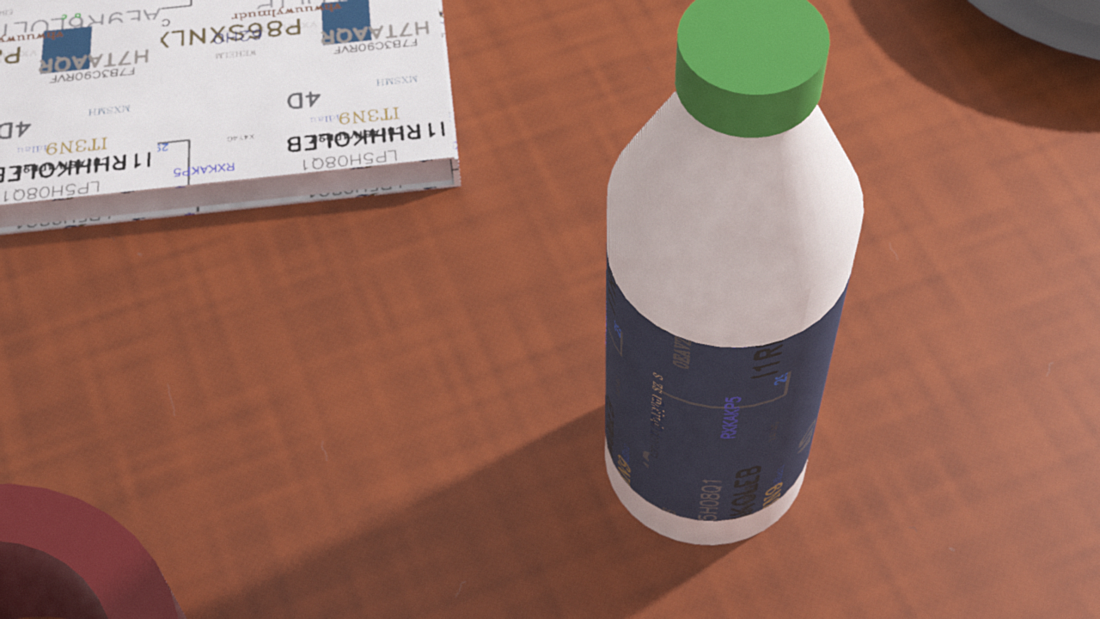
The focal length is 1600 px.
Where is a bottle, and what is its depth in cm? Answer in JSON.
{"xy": [726, 275], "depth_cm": 34.0}
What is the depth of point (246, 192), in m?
0.508
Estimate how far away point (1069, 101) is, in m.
0.528
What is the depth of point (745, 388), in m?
0.373
